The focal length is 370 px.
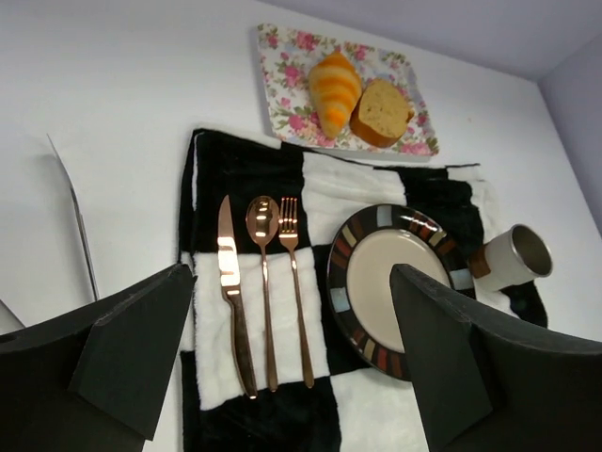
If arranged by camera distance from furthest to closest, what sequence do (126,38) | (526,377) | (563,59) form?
(563,59)
(126,38)
(526,377)

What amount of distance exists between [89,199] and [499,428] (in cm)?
40.1

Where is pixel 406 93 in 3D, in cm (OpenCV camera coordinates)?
(18.0, -24.0, 64.1)

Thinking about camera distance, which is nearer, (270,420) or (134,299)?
(134,299)

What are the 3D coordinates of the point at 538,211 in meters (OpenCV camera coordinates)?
(0.434, -0.037, 0.674)

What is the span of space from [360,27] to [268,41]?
0.678 ft

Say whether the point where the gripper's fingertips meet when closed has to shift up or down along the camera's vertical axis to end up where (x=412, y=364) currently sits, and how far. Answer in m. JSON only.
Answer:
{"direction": "down", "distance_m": 0.029}

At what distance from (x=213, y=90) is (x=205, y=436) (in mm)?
401

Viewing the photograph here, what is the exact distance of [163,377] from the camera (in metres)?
0.119

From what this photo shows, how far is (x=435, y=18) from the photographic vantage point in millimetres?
666

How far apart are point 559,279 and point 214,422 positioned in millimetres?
603

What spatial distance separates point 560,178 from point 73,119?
850 mm

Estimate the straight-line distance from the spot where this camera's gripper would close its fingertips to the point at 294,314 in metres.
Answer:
0.268

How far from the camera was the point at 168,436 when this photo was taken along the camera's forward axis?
324 millimetres

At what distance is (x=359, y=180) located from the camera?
0.495 m

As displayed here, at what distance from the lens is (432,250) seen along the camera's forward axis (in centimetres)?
50.4

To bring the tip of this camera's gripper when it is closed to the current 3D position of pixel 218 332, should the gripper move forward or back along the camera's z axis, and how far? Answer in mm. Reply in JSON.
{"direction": "forward", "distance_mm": 212}

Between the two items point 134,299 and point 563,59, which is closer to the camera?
point 134,299

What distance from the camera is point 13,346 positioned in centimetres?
6.8

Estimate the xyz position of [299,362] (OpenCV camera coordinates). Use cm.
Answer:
(-0.4, 13.9, 39.1)

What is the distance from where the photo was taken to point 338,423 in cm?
38.0

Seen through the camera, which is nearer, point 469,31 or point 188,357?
point 188,357

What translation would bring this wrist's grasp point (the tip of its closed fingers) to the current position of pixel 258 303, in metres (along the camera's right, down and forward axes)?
(-0.043, 0.061, 0.245)

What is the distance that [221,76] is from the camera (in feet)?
1.626

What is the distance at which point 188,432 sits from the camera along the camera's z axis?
325mm

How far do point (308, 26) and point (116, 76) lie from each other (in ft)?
1.077

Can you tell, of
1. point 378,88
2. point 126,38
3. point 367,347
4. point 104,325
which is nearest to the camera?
point 104,325
